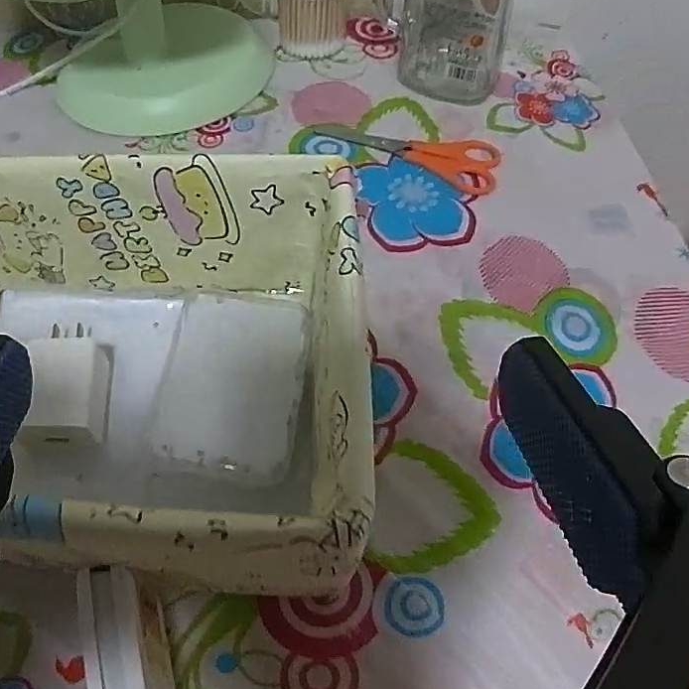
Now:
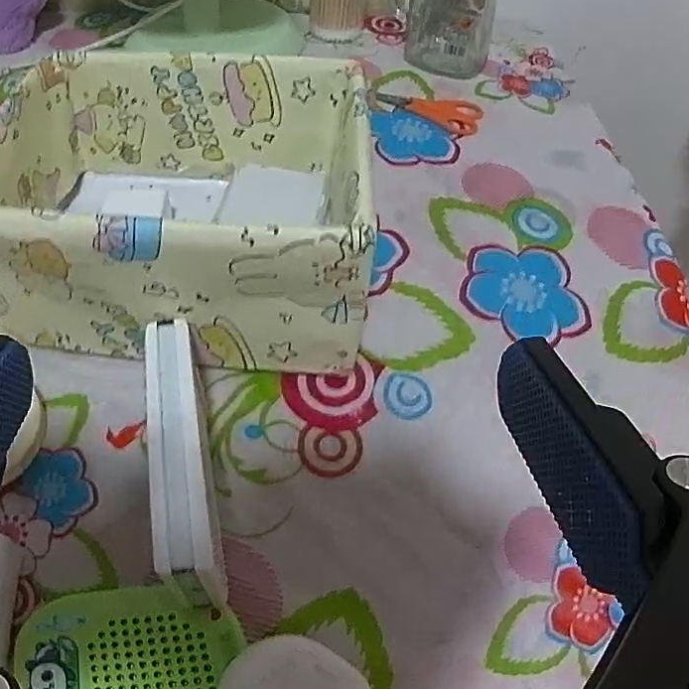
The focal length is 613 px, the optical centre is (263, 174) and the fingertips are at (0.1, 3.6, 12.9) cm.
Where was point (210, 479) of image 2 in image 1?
out of view
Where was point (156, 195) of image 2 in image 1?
[85, 346]
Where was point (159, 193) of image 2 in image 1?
[88, 341]
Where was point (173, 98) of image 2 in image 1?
[91, 215]
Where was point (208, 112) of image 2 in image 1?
[141, 229]
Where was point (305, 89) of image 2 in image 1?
[269, 199]
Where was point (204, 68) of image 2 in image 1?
[127, 177]
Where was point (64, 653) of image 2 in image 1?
out of view
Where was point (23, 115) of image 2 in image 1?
out of view
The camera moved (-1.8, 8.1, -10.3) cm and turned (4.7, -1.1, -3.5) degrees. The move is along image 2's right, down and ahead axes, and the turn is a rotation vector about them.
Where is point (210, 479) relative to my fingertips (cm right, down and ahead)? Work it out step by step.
Match in image 1: out of view, so can't triangulate
Depth by eye ~ 23.0 cm
Right of the camera ~ -2.2 cm
Down from the camera ~ 12.6 cm
Offset = (right, down, depth) - fingertips = (-2.2, 12.6, 23.0) - (0.1, 3.6, 12.9) = (-2.3, 9.0, 10.1) cm
Would closing now pinch that exact spot? no
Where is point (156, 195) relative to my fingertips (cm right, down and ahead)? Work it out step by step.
Match in image 1: (85, 346)
Lens distortion: significant, but it mostly cancels in the depth
With the camera's turn undone = (85, 346) rotated by (-4.7, 1.1, 3.5) degrees = (81, 389)
Disparity in y = 389 - 195 = 194 px
Pixels from centre = 389 - 174 = 215 px
Depth = (focal length * move down - pixels from centre * move ahead) / disparity = (613 * 8.1 - 215 * (-10.3)) / 194 = (4965.3 - (-2214.5)) / 194 = 7179.8 / 194 = 37.0 cm
Right of the camera = (x - centre x) * depth / focal length = (156 - 263) * 37.0 / 613 = -6.5 cm
Down from the camera = (y - centre y) * depth / focal length = (195 - 174) * 37.0 / 613 = 1.3 cm
Offset = (right, down, depth) - fingertips = (-6.5, 1.3, 37.0) - (0.1, 3.6, 12.9) = (-6.6, -2.3, 24.1) cm
Would closing now pinch that exact spot? no
